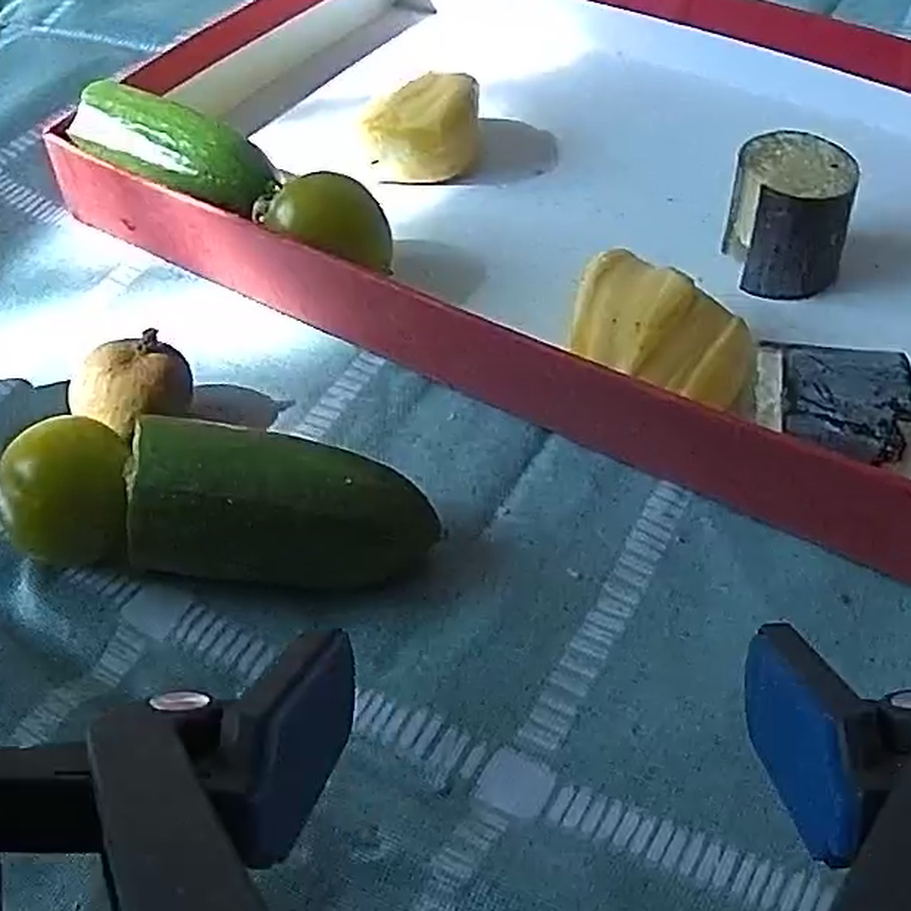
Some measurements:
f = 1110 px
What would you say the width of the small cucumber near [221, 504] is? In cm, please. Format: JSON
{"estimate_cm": 3.2}
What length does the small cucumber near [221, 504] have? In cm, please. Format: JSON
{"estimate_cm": 6.6}
